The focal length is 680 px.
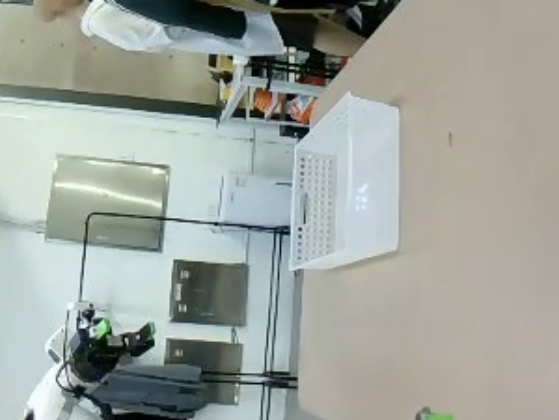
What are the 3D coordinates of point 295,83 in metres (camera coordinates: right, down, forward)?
(0.081, -0.606, 3.214)

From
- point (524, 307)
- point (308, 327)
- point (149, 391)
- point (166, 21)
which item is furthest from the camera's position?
point (149, 391)

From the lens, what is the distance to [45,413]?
3.761 ft

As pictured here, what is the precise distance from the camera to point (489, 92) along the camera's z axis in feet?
2.173

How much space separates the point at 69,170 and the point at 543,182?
12.706 ft

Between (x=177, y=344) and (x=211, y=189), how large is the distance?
3.280 feet

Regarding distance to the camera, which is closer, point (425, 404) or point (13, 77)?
point (425, 404)

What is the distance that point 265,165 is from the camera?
441.0 centimetres

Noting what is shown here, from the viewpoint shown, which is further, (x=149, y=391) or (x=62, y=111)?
(x=62, y=111)

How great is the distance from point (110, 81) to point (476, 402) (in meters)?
4.101

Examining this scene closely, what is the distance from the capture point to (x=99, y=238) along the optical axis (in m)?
4.076

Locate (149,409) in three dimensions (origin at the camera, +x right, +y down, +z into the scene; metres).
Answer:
(-0.757, 1.186, 3.853)

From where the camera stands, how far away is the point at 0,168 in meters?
4.001

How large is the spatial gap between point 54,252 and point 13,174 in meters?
0.566

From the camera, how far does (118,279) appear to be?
405.9 cm

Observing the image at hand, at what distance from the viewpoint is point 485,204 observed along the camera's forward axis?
2.135 feet

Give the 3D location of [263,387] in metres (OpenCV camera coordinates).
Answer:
(-0.089, 1.106, 4.143)

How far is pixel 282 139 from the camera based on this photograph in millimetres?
4483

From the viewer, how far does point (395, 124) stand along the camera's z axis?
865 millimetres

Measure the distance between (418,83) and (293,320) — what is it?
3.533 meters

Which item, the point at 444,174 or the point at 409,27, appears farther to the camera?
the point at 409,27

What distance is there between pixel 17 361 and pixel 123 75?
1.985 metres

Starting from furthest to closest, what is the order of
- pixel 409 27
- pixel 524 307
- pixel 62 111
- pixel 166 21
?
1. pixel 62 111
2. pixel 166 21
3. pixel 409 27
4. pixel 524 307
